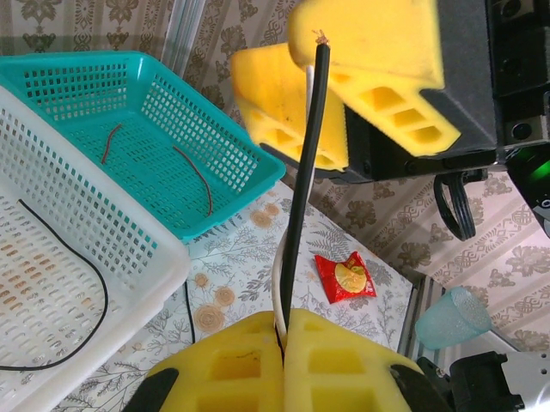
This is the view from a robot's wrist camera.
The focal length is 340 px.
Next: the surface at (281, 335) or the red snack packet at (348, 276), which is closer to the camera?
surface at (281, 335)
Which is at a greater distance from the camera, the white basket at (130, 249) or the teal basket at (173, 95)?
teal basket
